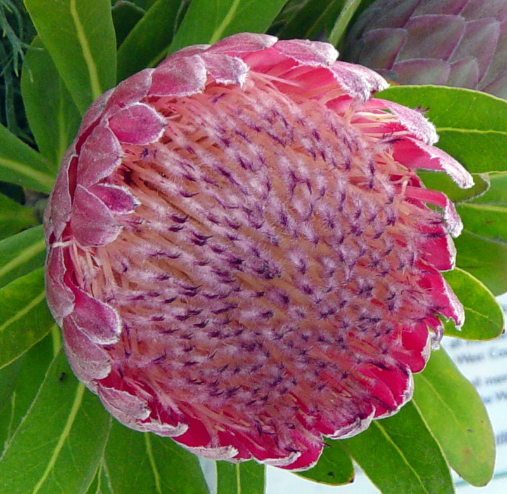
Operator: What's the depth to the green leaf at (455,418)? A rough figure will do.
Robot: 252 mm
